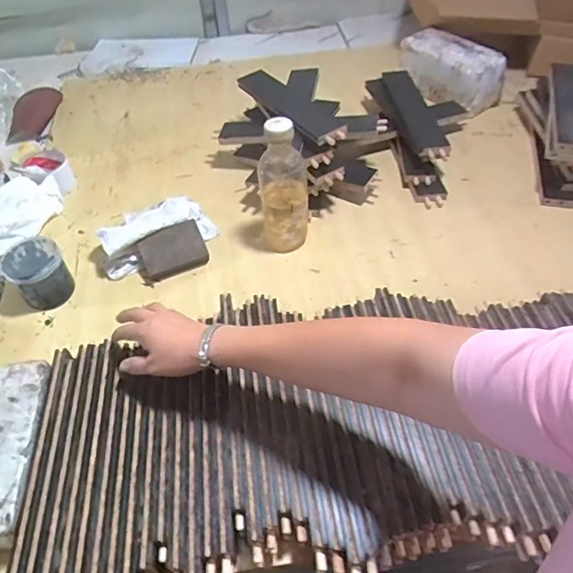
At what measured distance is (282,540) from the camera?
0.499m

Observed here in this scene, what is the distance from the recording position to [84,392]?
22.45 inches

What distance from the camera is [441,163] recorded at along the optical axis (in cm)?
88.6

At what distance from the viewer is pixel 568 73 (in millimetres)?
955

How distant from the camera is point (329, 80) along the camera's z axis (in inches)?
47.31

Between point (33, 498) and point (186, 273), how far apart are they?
1.270ft

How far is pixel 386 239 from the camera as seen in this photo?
2.650 ft

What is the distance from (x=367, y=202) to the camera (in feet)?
2.854

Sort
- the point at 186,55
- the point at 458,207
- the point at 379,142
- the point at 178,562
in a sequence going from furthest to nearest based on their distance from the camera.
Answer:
the point at 186,55
the point at 379,142
the point at 458,207
the point at 178,562

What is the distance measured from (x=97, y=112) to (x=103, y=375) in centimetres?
75.8

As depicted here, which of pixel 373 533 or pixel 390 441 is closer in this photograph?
pixel 373 533

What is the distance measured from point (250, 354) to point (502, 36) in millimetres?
1025

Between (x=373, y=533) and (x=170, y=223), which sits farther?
(x=170, y=223)

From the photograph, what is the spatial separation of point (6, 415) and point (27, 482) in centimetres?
8.9

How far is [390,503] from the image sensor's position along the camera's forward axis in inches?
18.87

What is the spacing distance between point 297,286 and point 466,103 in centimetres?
58.6

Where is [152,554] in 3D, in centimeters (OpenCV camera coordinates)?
(-13.1, 26.0, 45.6)

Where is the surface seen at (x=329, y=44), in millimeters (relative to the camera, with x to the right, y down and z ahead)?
(116, -656, 1333)

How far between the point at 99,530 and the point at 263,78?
78.6cm

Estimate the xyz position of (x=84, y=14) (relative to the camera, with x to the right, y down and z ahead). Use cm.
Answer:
(-53.8, -72.3, 128.9)

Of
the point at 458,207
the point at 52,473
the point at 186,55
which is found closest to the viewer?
the point at 52,473

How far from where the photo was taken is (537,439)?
29.3cm
